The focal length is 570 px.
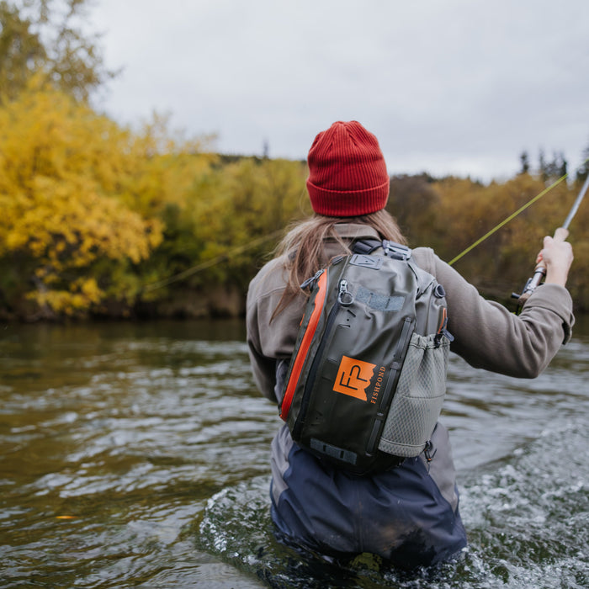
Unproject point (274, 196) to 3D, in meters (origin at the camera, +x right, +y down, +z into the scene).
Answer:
(-1.11, -5.50, 32.03)

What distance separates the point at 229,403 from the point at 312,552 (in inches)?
207

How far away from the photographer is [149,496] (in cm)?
421

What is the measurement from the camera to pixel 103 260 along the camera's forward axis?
24.0 m

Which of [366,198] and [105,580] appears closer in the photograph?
[366,198]

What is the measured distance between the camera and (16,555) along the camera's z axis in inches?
124

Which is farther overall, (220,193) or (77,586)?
(220,193)

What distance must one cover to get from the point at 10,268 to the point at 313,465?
75.7ft

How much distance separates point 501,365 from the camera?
228 centimetres

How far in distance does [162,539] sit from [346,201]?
91.6 inches

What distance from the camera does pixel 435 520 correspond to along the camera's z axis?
2291 millimetres

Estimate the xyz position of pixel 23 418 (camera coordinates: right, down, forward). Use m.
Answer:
(-3.06, 1.40, 6.46)

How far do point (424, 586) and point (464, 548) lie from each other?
256 millimetres

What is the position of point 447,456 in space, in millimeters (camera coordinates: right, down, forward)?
(649, 688, 2426)

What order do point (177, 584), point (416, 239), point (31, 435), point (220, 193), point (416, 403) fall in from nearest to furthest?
point (416, 403) → point (177, 584) → point (416, 239) → point (31, 435) → point (220, 193)

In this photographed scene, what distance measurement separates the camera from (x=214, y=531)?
11.3 ft

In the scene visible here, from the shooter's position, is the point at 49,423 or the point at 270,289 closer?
the point at 270,289

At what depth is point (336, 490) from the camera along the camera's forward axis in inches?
90.1

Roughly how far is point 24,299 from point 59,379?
15.2 m

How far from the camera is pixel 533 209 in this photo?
373 centimetres

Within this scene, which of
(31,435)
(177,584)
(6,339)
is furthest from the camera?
(6,339)

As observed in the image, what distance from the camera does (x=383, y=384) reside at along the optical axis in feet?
6.64

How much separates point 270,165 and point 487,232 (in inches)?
1191
